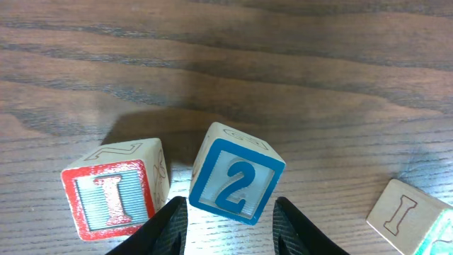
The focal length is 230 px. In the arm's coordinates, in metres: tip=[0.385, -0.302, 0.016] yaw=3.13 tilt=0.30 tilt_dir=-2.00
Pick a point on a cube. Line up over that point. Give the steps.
Cube: at (238, 165)
Going straight down, the gripper lands at: (225, 209)
Error right in the image ≈ 0.004 m
Error up in the image ≈ 0.021 m
Image right, in the arm's axes = (cos(yaw), sin(yaw)) = (cos(3.13), sin(3.13)) = (-1.000, 0.012)
Image up, in the arm's axes = (-sin(yaw), cos(yaw)) = (-0.012, -1.000)
Move = error right × image right + error up × image up = 0.004 × (-1.000, 0.012) + 0.021 × (-0.012, -1.000) = (-0.004, -0.021) m
New position = tip + move = (0.385, -0.302) + (-0.004, -0.021) = (0.381, -0.323) m
Length of the move = √((-0.004)² + (-0.021)²) = 0.021 m
Lined up before the move (within 0.02 m)? 0.021 ≥ 0.02, so no
